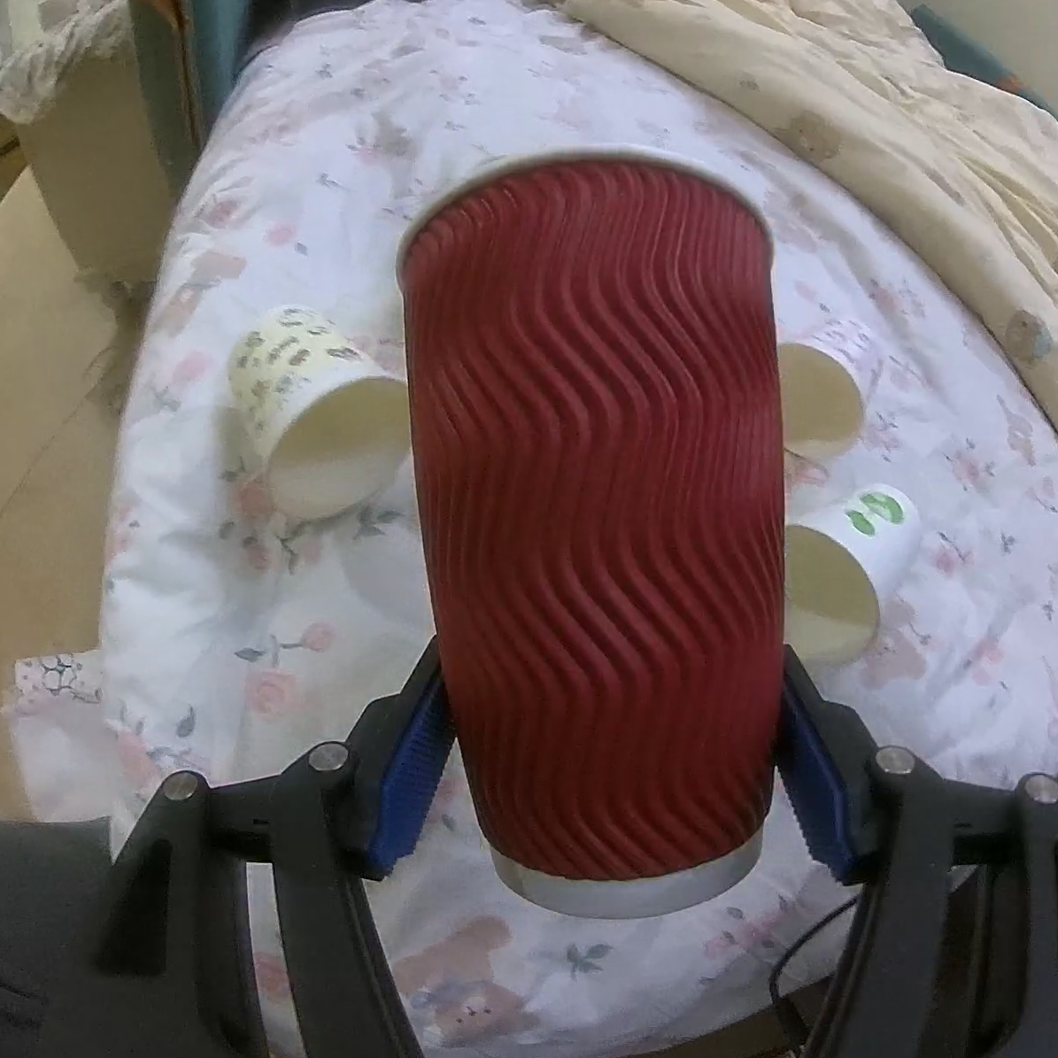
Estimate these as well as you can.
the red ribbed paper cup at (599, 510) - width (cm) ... 6.3
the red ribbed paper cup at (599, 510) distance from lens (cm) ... 7.7
